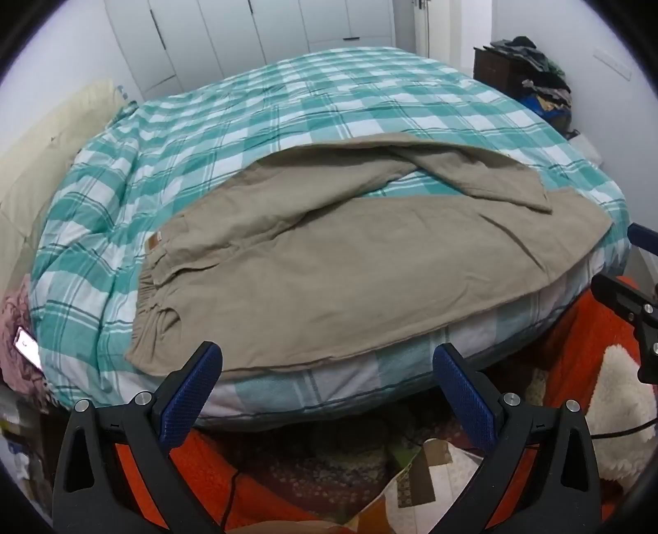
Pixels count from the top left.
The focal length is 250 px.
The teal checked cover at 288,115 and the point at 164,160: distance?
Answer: 42.8 cm.
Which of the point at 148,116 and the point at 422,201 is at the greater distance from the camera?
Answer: The point at 148,116.
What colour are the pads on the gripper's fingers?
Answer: The pads are dark blue.
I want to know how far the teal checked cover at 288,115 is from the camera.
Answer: 63.4 cm.
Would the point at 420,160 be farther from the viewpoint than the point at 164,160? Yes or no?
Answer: No.
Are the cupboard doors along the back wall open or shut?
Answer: They are shut
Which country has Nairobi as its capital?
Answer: Kenya
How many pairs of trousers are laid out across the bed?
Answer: One pair
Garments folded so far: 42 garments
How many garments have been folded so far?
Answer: So far, 42 garments have been folded.
